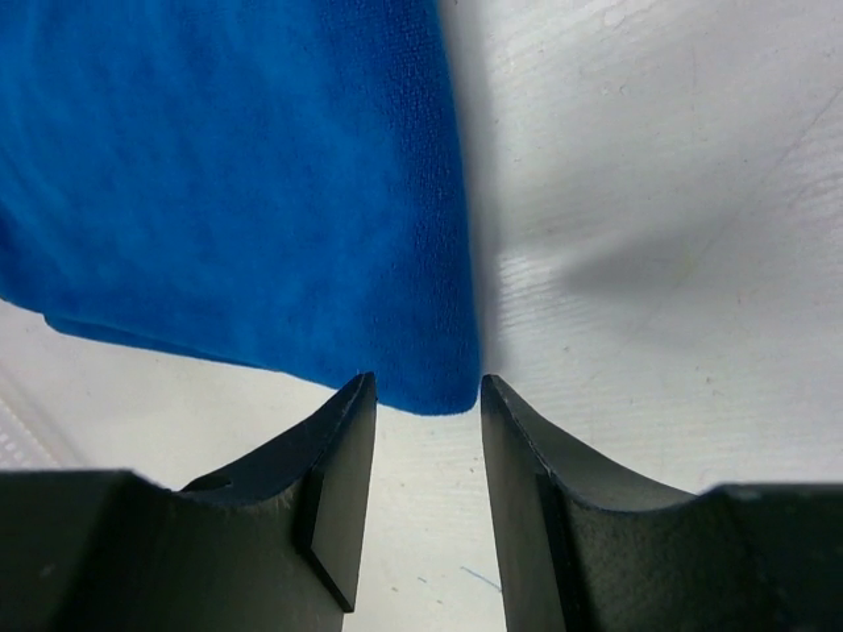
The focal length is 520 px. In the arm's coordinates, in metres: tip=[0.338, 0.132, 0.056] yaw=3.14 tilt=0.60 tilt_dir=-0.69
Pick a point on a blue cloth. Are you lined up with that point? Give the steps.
Blue cloth: pixel (232, 171)
Going straight down, the gripper lands at: (474, 334)
Error right in the picture ≈ -0.096 m
Error up in the picture ≈ 0.045 m
Picture right, in the arm's axes = (cos(yaw), sin(yaw)) = (cos(3.14), sin(3.14)) = (-1.000, 0.002)
Picture up, in the arm's axes = (-sin(yaw), cos(yaw)) = (-0.002, -1.000)
Move = error right × picture right + error up × picture up = -0.096 × (-1.000, 0.002) + 0.045 × (-0.002, -1.000) = (0.096, -0.045) m
Target = tip + move = (0.338, 0.132) + (0.096, -0.045) = (0.434, 0.087) m
Length of the move = √(0.096² + (-0.045)²) = 0.106 m
Lined up (within 0.02 m)? 0.106 ≥ 0.02, so no
